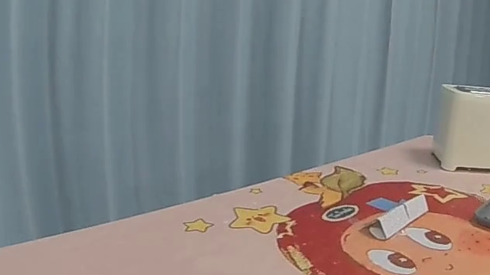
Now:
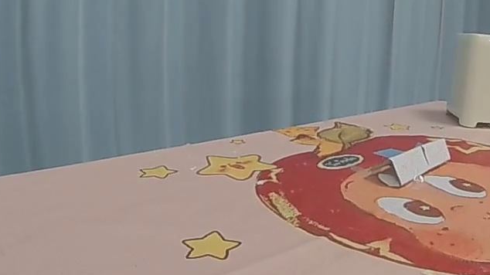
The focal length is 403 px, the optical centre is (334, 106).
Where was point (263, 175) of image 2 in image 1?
[281, 228]
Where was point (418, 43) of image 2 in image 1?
[412, 65]
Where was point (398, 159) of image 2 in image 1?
[384, 217]
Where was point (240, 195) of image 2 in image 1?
[266, 248]
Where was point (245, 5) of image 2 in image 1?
[251, 39]
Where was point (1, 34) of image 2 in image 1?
[33, 76]
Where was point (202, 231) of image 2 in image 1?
out of view
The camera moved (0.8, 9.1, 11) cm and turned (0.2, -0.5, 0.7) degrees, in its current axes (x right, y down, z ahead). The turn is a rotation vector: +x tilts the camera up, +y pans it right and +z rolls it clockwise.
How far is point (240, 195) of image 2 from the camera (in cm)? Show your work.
Match in image 1: (266, 248)
Lens distortion: too large to triangulate
Depth ≈ 33.9 cm
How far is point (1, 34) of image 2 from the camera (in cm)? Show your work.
Match in image 1: (33, 76)
Lens distortion: too large to triangulate
Depth ≈ 66.6 cm
